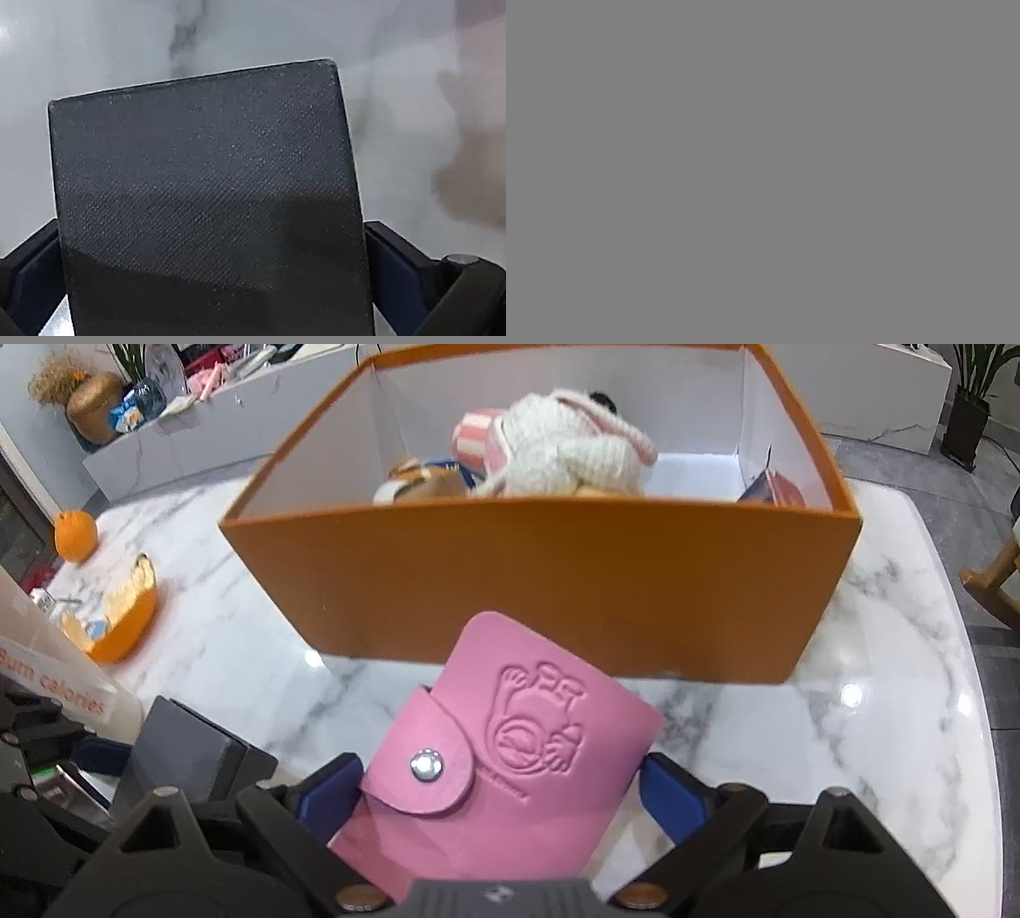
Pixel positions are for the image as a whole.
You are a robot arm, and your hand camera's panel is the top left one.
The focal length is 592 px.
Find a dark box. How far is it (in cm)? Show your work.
Location: (208, 219)
Endpoints: (61, 249), (360, 205)
Apparent span = sqrt((360 - 61)**2 + (249 - 205)**2) = 302 px
Physical span ~ 6.4 cm
Depth = focal length * physical span / apparent span = 592 * 6.4 / 302 = 12.5 cm
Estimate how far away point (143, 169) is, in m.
0.123
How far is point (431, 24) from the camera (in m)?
0.229
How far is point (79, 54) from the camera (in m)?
0.235
